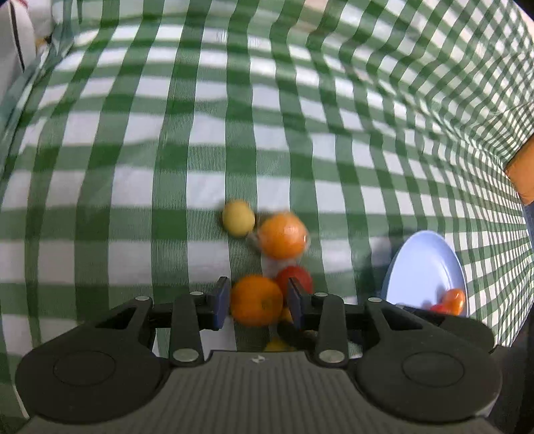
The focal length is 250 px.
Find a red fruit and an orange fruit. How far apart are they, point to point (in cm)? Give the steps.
Red fruit: pixel (292, 270), depth ~ 18.9 cm
Orange fruit: pixel (256, 300), depth ~ 16.0 cm
Difference across the image ~ 3.1 cm
Depth difference = 18.9 - 16.0 = 2.9 cm
Straight-line distance = sqrt(difference across the image**2 + depth difference**2) = sqrt(3.1**2 + 2.9**2) = 4.2 cm
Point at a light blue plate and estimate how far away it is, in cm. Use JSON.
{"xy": [425, 267], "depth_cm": 26.0}
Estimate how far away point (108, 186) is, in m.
0.17
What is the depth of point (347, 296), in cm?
21.8
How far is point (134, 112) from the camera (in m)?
0.19
